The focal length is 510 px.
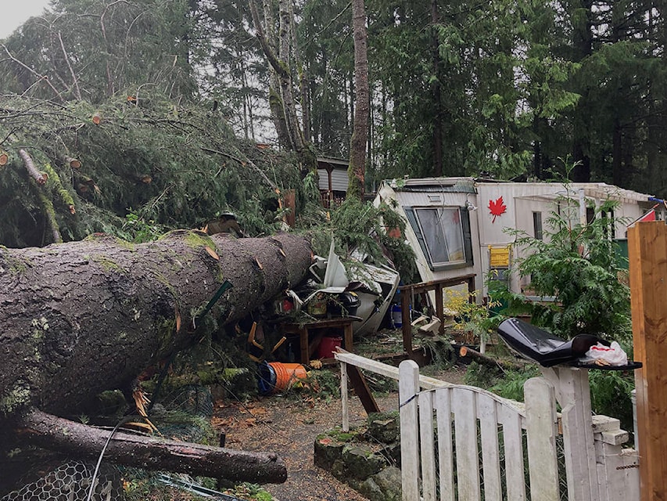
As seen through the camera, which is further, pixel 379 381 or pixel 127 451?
pixel 379 381

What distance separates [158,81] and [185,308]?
7.16m

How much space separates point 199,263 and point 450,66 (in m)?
11.8

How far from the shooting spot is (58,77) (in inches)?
328

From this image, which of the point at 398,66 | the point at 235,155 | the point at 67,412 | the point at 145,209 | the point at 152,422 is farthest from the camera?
the point at 398,66

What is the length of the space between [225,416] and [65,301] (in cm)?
289

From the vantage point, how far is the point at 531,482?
1964 mm

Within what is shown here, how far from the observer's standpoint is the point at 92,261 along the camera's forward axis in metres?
2.77

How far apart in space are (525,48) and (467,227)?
6886 millimetres

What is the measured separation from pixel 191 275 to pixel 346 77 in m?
19.6

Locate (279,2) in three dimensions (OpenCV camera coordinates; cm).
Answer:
(-111, -508, 1040)

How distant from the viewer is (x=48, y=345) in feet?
7.18

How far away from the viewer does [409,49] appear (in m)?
13.6

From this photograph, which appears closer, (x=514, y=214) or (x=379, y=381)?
(x=379, y=381)

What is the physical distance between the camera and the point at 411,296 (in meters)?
8.02

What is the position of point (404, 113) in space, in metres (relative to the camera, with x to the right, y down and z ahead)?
(2.03, -3.90, 14.53)

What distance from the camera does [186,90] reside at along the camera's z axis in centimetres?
1001

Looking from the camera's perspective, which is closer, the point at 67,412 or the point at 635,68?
the point at 67,412

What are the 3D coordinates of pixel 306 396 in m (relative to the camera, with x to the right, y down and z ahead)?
(-0.29, 1.59, 5.52)

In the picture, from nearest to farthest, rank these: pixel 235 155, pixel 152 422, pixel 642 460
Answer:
pixel 642 460 < pixel 152 422 < pixel 235 155

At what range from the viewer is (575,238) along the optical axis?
3.02 metres

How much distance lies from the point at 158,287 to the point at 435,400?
5.84 ft

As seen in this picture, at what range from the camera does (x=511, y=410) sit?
6.62 ft
